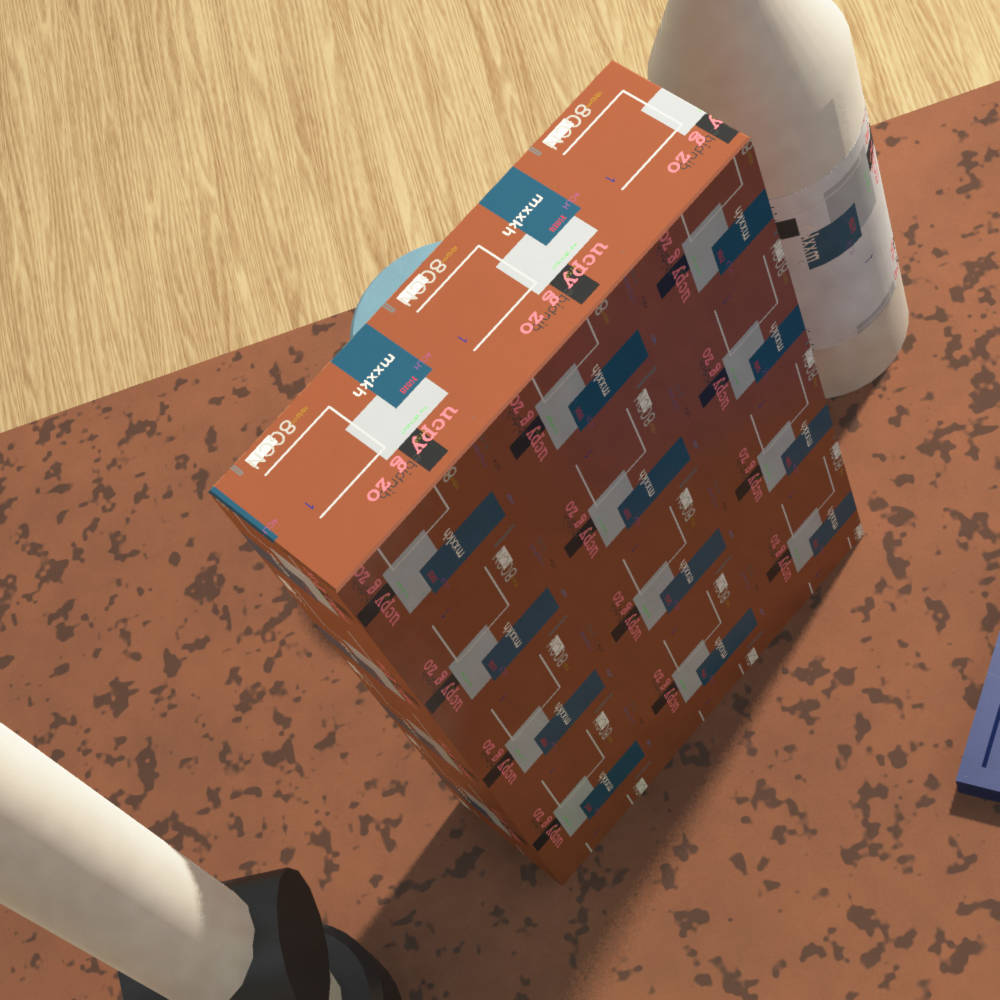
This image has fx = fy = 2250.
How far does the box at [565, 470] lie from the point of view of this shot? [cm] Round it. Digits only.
72
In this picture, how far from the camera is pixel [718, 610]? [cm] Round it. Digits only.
87
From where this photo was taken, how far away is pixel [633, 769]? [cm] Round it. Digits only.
89
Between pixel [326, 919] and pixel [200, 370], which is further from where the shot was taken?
pixel [200, 370]
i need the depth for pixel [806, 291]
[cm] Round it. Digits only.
90
